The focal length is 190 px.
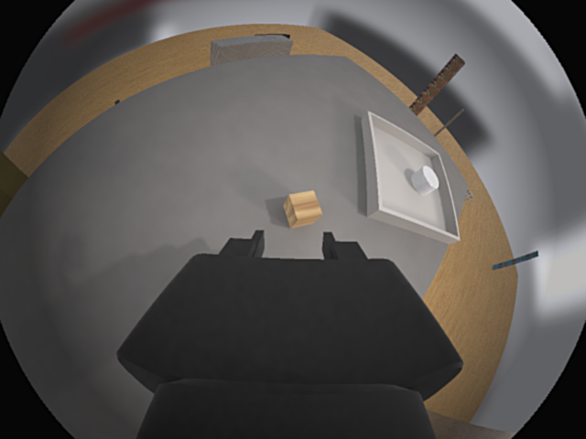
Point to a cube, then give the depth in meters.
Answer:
[302, 208], 0.207 meters

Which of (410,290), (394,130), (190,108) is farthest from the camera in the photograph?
(394,130)

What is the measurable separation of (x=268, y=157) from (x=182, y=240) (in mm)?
156

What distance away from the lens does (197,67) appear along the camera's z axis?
5.446ft

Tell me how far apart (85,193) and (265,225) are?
11.20 inches

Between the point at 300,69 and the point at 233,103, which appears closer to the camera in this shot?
the point at 233,103

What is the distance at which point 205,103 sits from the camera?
0.27 meters

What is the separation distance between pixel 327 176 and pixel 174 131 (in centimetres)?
24.5

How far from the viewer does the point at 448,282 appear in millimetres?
1487

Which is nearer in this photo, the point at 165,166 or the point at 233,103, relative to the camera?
the point at 165,166

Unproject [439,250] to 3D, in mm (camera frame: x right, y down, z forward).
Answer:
(277, 58, 289)

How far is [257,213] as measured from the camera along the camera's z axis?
0.23 metres

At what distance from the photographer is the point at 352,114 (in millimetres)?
351

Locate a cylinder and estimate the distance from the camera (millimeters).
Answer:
(424, 180), 291 millimeters

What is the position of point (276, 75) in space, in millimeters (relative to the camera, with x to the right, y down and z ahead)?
(-38, -320, 343)

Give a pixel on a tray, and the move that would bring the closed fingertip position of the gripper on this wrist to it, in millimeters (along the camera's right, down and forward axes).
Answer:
[399,185], offset (192, -78, 160)

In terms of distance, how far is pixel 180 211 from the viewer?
0.20 meters

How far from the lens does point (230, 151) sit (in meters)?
0.24

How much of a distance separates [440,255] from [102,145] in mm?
637

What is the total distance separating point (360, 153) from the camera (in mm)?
310
